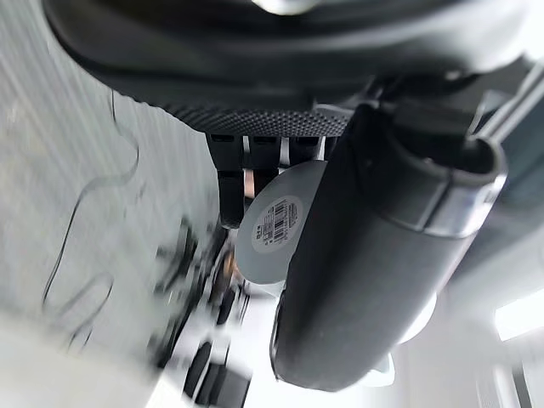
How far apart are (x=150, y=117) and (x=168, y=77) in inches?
60.73

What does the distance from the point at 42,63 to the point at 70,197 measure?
0.478 m

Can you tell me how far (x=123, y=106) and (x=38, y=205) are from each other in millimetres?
534

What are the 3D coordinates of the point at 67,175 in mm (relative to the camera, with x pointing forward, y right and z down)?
(954, -820, -152)

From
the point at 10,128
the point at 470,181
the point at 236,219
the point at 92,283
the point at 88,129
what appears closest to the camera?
the point at 470,181

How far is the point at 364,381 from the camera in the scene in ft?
0.217

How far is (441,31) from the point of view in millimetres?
36

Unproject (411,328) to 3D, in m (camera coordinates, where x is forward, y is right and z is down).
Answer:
(0.058, 0.029, 0.026)

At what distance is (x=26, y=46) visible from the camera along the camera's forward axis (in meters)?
0.678

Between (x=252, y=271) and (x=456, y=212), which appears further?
(x=252, y=271)

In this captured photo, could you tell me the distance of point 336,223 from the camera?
0.152 ft

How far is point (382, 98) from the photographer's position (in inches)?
1.78

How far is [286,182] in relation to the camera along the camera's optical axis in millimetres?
122

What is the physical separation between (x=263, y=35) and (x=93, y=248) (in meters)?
1.501

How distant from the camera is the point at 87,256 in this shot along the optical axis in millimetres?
1193

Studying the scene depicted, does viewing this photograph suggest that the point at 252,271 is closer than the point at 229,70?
No

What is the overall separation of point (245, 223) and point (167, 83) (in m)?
0.083

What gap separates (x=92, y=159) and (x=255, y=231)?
1233mm

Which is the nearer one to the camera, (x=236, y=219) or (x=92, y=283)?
(x=236, y=219)

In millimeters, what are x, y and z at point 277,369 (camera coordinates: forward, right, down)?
(62, -2, 37)

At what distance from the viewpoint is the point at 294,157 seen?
0.429 ft

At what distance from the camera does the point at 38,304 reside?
990 millimetres

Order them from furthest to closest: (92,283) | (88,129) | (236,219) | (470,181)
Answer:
(92,283)
(88,129)
(236,219)
(470,181)
